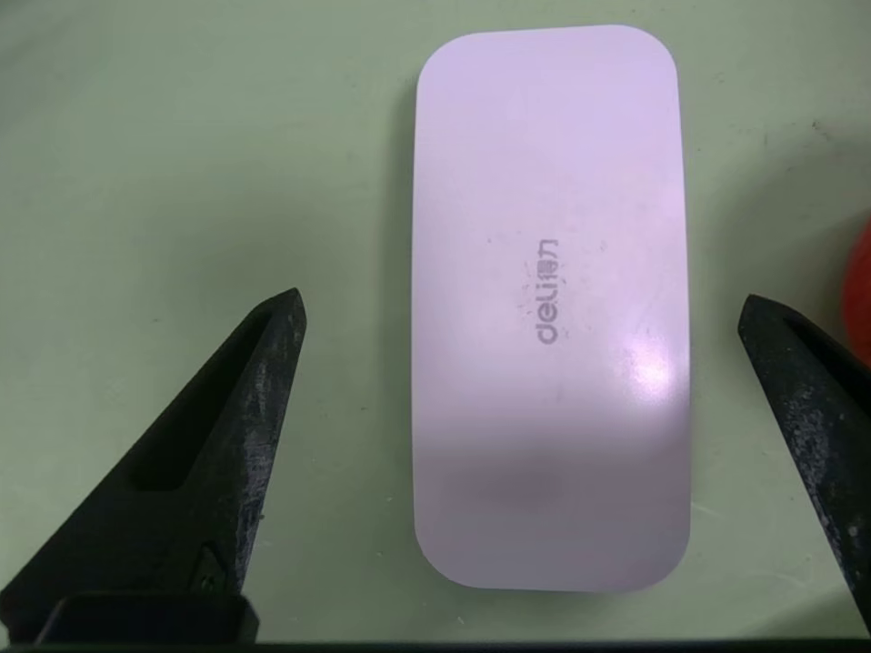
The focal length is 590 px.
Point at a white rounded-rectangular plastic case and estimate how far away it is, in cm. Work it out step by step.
Location: (552, 378)
Endpoints: (412, 311), (687, 307)
Apparent size = sqrt((687 - 412)^2 + (311 - 307)^2) = 275 px
Real size ≈ 5.9 cm
Depth = focal length * real size / apparent size = 590 * 5.9 / 275 = 12.7 cm
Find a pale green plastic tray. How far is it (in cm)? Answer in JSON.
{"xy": [155, 145], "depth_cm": 17.4}
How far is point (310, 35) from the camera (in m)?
0.171
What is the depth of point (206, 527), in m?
0.075
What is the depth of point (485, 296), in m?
0.127
